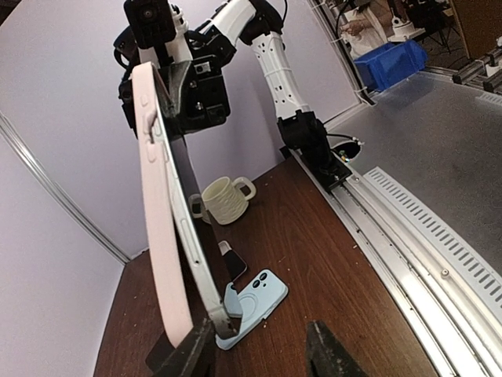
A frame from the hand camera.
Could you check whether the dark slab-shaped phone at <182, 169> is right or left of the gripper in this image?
left
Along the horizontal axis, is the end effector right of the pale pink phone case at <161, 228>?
yep
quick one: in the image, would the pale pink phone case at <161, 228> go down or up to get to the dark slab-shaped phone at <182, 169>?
up
